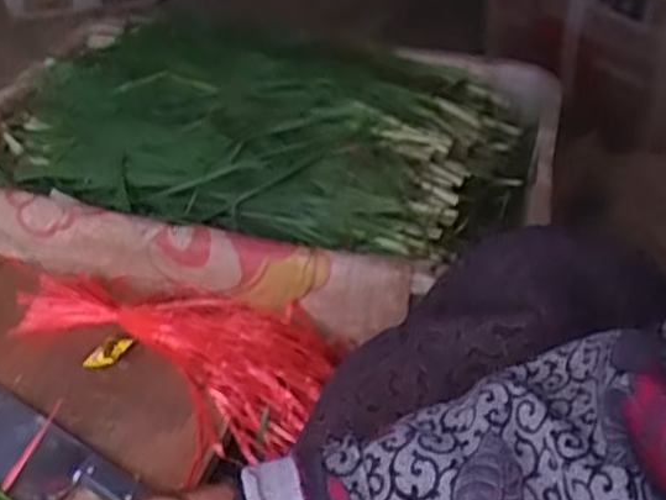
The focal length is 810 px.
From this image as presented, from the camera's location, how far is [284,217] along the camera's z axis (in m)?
0.845

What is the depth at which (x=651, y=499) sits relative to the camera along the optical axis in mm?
307

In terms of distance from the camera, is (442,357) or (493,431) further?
(442,357)

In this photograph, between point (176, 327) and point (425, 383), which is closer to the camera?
point (425, 383)

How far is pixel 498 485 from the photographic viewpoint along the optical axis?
0.324 meters

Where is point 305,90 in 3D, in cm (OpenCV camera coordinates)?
(-3.0, -17.8, 90.9)

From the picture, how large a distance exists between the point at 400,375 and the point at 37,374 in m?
0.429

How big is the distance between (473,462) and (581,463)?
4.2 cm

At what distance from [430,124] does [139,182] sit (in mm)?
324

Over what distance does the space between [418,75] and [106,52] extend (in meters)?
0.441

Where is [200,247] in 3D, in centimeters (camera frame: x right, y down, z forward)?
(-12.9, -0.2, 79.2)

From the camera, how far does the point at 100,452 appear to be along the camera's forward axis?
2.241 ft

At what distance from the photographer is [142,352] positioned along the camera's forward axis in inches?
30.57

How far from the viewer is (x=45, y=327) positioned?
80.3 centimetres

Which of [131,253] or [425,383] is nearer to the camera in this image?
[425,383]

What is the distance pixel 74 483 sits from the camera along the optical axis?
65.2cm

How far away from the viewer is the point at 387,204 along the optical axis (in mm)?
827

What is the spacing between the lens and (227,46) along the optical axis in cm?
102.8

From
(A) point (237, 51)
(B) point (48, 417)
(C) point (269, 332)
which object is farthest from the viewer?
(A) point (237, 51)

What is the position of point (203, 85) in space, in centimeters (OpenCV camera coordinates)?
(-14.7, -18.6, 91.9)

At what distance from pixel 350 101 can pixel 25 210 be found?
0.360 meters

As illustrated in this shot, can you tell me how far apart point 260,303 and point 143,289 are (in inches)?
5.24

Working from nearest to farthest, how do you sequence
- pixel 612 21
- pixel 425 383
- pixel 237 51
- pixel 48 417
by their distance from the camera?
pixel 425 383
pixel 48 417
pixel 237 51
pixel 612 21
